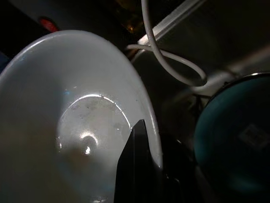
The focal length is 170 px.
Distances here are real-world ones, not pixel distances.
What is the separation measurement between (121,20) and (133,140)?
39.5 centimetres

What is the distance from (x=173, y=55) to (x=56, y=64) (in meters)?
0.305

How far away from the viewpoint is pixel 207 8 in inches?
13.18

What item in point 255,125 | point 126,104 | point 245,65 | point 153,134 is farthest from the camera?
point 245,65

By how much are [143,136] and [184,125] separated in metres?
0.391

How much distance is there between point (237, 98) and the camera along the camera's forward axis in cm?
28.3

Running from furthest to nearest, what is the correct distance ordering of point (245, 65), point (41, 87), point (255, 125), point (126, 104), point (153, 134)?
point (245, 65), point (255, 125), point (41, 87), point (126, 104), point (153, 134)

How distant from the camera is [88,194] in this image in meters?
0.130

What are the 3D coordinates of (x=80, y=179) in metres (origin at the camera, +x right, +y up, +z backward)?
(-0.044, -0.066, -0.138)

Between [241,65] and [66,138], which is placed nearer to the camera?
[66,138]

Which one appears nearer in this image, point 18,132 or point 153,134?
point 153,134

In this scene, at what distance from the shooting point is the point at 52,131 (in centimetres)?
15.2

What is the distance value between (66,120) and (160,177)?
112 millimetres

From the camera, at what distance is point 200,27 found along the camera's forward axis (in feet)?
1.184

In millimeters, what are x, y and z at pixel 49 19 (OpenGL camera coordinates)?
(-177, 165, -355)

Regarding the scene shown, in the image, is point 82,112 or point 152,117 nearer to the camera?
point 152,117

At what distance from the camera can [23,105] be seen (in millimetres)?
140

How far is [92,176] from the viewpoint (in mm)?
134

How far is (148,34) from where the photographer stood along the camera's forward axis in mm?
280

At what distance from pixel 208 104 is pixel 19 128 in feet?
0.974

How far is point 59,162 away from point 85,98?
0.199 ft

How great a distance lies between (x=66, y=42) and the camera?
0.345 feet

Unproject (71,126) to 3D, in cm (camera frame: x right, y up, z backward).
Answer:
(-5.5, -2.5, -14.8)
